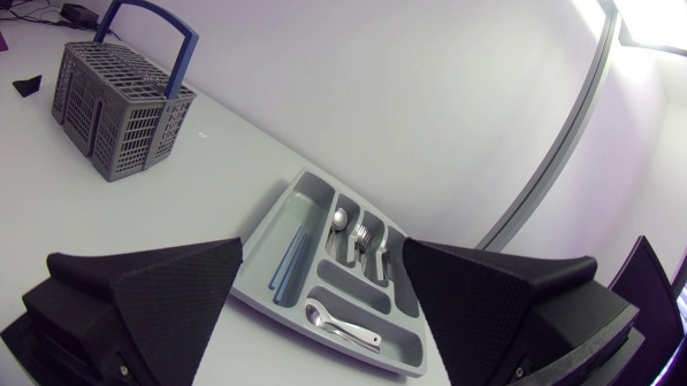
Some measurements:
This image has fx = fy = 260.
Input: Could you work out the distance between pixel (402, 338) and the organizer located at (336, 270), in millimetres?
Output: 142 mm
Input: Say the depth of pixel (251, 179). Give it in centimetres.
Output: 48.8 cm
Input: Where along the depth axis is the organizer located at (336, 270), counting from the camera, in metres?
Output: 0.351 m
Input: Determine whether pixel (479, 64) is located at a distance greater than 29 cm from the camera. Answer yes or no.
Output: yes
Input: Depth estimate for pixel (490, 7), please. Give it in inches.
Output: 23.9 in
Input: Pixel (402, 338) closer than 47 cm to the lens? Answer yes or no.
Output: yes
